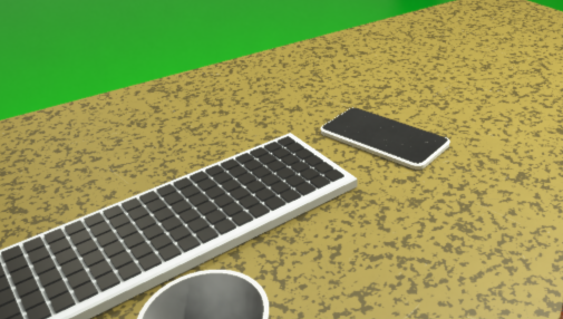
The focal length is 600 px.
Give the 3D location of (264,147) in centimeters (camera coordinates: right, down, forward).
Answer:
(-1.9, -1.4, 71.5)

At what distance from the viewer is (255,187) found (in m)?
0.64

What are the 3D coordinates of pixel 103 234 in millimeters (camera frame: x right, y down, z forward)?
(-169, 71, 603)

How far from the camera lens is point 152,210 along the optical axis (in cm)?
62.9

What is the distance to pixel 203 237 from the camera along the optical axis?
58.4cm

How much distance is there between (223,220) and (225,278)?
0.18 m

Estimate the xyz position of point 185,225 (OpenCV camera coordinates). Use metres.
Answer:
(-0.093, 0.064, 0.606)

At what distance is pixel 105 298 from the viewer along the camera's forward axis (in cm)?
53.5

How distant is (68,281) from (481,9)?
0.88 m

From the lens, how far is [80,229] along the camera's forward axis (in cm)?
61.4

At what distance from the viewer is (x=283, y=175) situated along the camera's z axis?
65.8cm

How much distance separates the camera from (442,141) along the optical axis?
2.306 ft

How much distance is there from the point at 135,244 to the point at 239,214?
100mm

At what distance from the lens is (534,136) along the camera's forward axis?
70.7 centimetres

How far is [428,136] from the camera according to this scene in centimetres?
71.4
